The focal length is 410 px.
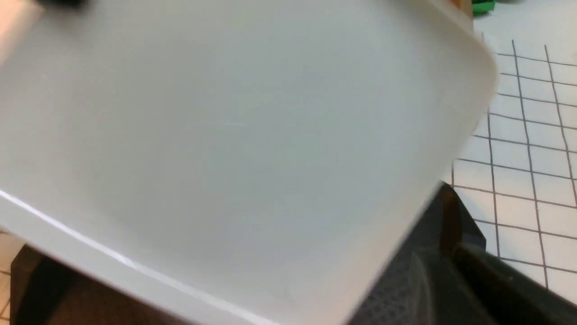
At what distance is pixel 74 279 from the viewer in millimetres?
394

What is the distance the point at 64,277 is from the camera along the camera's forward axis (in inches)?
15.47

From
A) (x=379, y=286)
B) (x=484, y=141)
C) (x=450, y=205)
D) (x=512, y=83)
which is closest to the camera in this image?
(x=379, y=286)

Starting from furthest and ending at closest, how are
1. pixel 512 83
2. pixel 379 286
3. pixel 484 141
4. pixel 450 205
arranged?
pixel 512 83
pixel 484 141
pixel 450 205
pixel 379 286

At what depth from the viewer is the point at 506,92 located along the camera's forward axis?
0.566 metres

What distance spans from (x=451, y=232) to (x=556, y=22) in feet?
1.460

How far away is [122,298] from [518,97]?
54.5 centimetres

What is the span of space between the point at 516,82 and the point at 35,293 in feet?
2.072

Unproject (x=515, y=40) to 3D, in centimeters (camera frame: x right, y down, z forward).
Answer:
(33.1, -19.6, 62.2)

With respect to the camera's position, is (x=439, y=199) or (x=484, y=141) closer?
(x=439, y=199)

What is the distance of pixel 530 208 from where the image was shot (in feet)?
1.557

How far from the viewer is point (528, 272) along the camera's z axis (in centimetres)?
43.4

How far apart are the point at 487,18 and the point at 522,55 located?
0.283 ft

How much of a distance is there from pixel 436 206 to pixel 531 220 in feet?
0.365

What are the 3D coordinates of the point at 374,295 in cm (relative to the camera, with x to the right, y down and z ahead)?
(7.5, 12.1, 39.6)

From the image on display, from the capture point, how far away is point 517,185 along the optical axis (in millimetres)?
490

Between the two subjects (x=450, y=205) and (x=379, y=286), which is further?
(x=450, y=205)

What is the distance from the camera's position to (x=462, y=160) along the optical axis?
0.505m

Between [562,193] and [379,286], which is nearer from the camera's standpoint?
[379,286]

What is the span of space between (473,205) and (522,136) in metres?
0.133

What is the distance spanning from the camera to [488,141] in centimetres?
52.1

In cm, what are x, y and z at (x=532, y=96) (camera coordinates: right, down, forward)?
(32.3, -10.1, 56.6)

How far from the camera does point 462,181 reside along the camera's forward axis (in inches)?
19.24
